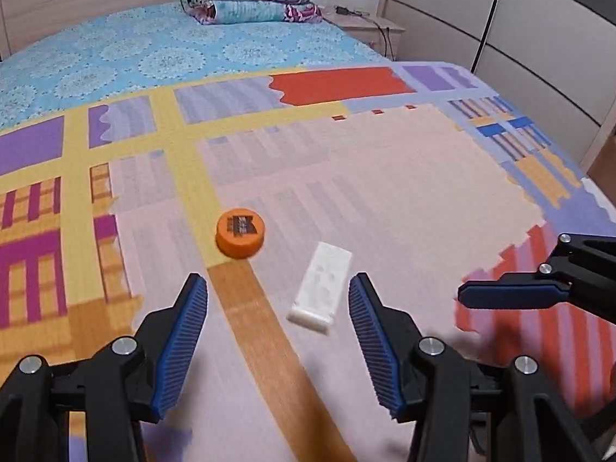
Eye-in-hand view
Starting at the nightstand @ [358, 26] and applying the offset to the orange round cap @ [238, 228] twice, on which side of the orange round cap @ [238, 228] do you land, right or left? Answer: left
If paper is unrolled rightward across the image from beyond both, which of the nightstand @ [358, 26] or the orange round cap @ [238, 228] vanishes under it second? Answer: the nightstand
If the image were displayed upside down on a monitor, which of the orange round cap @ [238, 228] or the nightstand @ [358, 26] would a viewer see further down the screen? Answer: the nightstand
